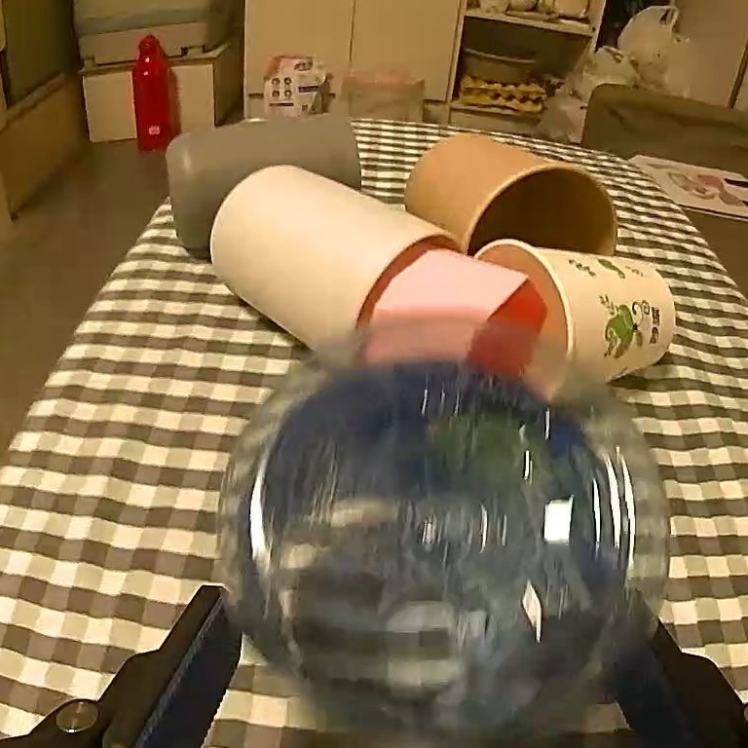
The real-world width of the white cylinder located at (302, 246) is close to 65 mm.
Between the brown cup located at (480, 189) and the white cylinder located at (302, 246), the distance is 82 mm.
